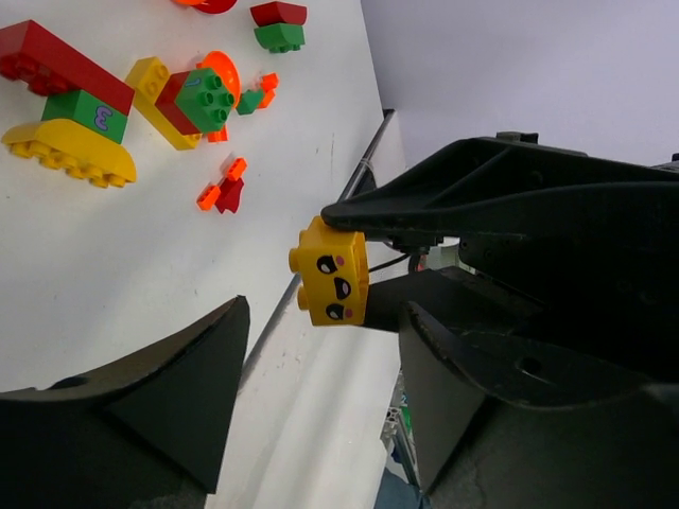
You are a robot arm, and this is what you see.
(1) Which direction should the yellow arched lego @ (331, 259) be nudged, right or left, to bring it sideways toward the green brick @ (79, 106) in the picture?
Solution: left
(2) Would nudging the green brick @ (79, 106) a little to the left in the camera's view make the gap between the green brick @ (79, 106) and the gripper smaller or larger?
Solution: larger
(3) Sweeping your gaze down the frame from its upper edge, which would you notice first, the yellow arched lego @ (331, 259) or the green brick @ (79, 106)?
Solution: the green brick
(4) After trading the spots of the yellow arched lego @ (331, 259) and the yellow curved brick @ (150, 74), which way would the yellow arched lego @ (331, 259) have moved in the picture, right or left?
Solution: left
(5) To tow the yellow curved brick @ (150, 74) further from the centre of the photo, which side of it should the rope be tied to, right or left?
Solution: left
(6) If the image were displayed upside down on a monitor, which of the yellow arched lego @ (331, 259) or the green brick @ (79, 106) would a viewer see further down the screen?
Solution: the green brick
